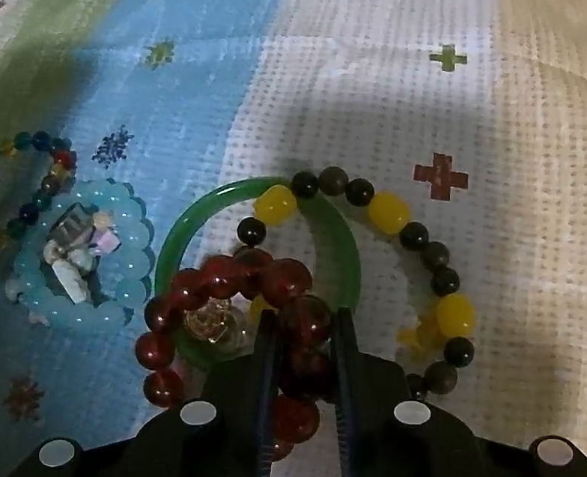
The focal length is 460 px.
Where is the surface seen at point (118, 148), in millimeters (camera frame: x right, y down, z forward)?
(-78, -39, 192)

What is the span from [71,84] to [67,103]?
1.3cm

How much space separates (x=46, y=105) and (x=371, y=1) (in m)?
0.176

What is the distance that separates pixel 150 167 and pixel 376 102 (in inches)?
3.76

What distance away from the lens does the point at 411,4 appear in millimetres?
194

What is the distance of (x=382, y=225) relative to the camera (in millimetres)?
150

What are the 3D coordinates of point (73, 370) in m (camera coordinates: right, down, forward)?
(-0.083, 0.050, 0.155)

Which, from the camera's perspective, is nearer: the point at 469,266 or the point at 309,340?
the point at 309,340

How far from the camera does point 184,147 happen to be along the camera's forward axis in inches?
7.24

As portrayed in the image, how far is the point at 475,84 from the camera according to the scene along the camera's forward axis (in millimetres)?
170

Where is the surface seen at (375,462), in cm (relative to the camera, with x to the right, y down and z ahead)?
(1.3, 3.8, 7.0)

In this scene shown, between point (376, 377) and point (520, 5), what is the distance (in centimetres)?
19.6

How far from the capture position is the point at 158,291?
0.160 meters

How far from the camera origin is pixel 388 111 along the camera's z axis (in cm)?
17.2

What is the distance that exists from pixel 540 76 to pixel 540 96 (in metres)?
0.012

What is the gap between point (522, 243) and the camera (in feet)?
0.471

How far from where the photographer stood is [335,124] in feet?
0.570

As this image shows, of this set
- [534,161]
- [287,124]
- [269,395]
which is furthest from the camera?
[287,124]

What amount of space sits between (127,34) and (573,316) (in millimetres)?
249

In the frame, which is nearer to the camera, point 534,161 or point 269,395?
point 269,395

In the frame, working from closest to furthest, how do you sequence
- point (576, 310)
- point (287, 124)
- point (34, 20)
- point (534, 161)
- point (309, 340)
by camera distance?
point (309, 340) < point (576, 310) < point (534, 161) < point (287, 124) < point (34, 20)

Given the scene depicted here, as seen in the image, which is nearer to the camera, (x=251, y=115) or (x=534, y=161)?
(x=534, y=161)

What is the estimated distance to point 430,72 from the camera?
176 millimetres
